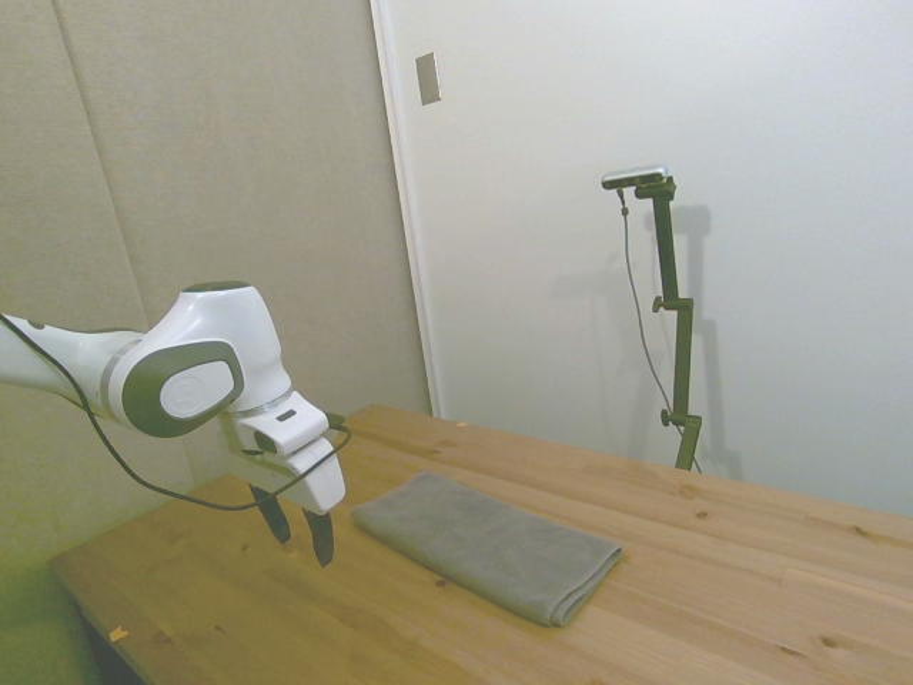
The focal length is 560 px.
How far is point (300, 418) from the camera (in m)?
0.604
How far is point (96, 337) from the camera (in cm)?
57.9
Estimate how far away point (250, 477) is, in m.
0.687
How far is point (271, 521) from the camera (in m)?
0.715
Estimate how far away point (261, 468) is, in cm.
65.7
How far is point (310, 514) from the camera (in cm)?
63.8
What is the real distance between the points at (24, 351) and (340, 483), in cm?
32.2
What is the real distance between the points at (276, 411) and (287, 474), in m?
0.072
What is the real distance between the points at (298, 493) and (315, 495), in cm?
3.7
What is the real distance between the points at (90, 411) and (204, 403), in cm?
14.4
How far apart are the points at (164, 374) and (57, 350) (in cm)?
13.1
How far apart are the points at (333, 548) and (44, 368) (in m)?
0.360
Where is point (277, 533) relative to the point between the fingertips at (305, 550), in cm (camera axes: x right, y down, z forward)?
-4.0, -1.7, 1.3
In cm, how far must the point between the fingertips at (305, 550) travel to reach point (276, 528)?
4.9
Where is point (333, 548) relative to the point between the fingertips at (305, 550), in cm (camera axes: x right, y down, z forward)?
4.1, -1.3, -3.0
